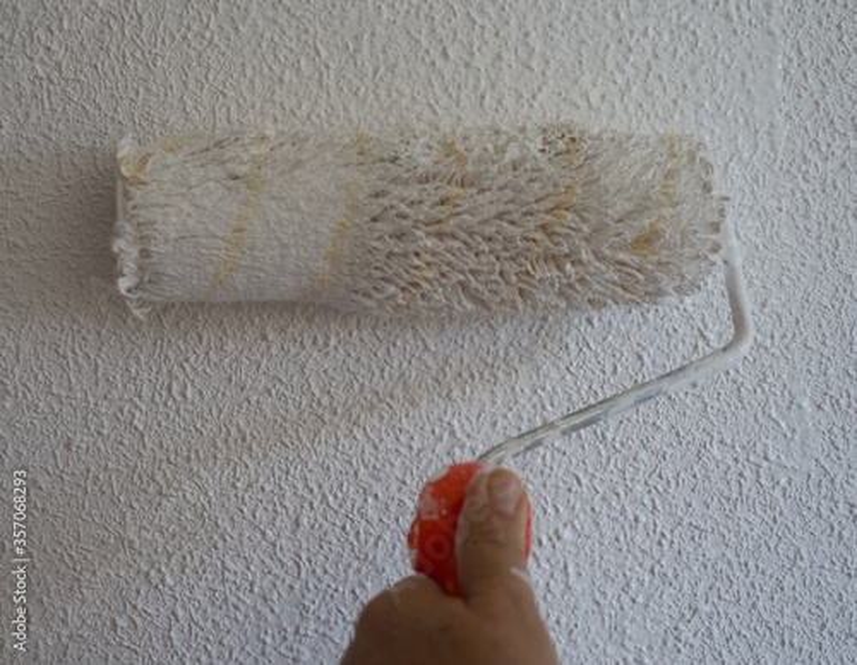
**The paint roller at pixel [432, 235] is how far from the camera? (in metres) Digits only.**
0.475

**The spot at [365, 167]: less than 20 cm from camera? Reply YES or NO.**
NO.

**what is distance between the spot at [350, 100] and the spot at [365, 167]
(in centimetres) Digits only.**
4.2

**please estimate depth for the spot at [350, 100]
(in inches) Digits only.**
19.7

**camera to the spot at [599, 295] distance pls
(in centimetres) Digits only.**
49.1

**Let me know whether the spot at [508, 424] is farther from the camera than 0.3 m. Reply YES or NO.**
YES.

